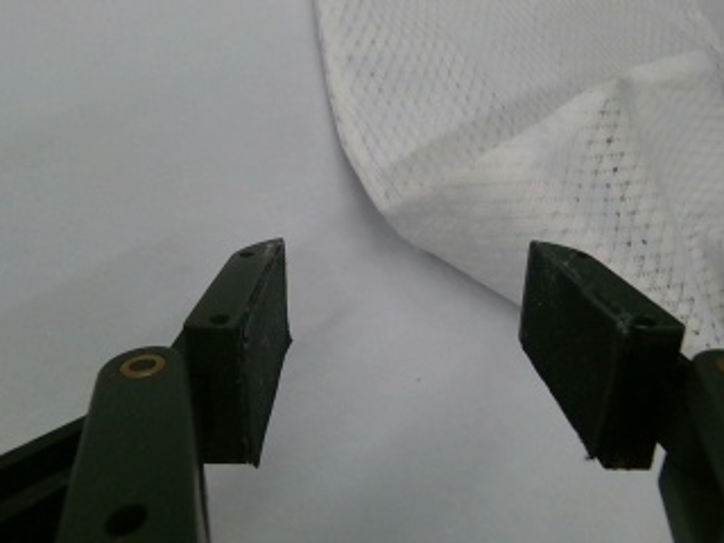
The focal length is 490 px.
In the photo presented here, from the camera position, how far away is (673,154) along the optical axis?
10.16 inches

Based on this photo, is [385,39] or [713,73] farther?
[713,73]

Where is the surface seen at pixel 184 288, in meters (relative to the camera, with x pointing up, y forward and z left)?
(-0.005, 0.148, 0.054)

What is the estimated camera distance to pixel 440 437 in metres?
0.153

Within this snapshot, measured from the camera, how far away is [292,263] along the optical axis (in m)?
0.163

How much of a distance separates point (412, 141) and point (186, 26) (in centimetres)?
10.0

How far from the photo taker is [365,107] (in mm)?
201

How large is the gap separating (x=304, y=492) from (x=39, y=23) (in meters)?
0.180

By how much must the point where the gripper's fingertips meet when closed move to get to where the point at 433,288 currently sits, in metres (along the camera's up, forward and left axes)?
(-0.004, 0.064, -0.016)

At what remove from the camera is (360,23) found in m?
0.223

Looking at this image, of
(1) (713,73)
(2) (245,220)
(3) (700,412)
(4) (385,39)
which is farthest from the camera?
(1) (713,73)

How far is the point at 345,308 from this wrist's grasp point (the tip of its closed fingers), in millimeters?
53

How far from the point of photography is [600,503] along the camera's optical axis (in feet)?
0.530

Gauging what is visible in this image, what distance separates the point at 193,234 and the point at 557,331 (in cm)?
11.3

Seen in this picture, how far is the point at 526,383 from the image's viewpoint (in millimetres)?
171

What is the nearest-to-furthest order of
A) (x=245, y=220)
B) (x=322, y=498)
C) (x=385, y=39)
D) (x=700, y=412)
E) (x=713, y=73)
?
1. (x=700, y=412)
2. (x=322, y=498)
3. (x=245, y=220)
4. (x=385, y=39)
5. (x=713, y=73)

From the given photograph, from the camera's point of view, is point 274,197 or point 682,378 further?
point 274,197

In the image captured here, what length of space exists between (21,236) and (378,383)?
114 mm

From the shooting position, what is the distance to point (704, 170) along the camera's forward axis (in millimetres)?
261

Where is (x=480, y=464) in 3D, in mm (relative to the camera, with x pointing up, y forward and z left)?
(-61, 154, -37)

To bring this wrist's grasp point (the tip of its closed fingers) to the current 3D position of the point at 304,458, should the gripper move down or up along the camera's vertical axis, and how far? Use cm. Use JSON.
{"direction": "down", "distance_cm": 5.1}

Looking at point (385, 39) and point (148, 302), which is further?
point (385, 39)

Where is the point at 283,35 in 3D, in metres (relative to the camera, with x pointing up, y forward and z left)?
(0.099, 0.206, 0.033)

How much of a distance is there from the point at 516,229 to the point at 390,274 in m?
0.049

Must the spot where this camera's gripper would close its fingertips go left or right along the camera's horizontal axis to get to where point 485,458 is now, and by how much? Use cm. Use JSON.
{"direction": "right", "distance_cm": 3.0}

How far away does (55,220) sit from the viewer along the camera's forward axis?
0.144 meters

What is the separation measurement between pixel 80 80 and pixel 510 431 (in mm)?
187
